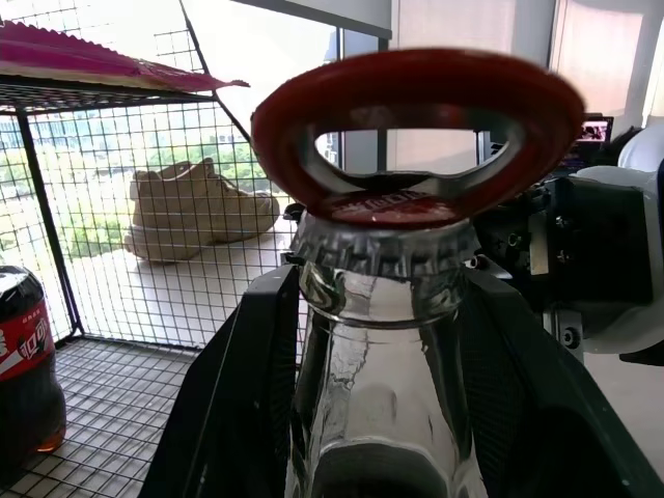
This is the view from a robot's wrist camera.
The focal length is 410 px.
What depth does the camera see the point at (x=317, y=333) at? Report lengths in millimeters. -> Estimated at 88 millimeters.
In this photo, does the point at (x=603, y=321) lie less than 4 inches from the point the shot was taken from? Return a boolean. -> false
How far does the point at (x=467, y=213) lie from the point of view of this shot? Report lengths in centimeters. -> Somewhere near 7.1 centimeters.
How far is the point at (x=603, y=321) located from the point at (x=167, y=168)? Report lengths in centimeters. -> It comes to 52.3 centimeters.
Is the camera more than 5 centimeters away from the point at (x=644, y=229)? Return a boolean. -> true
